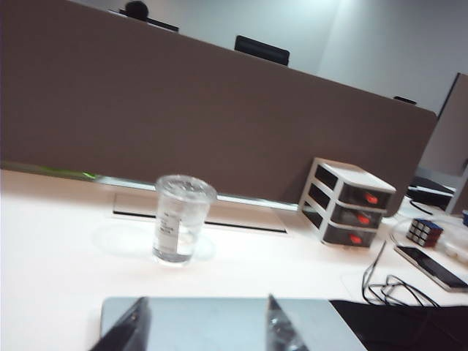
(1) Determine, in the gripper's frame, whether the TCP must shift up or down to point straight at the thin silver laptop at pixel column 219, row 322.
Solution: Down
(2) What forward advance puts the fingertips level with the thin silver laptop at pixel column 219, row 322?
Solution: Roughly 0.201m
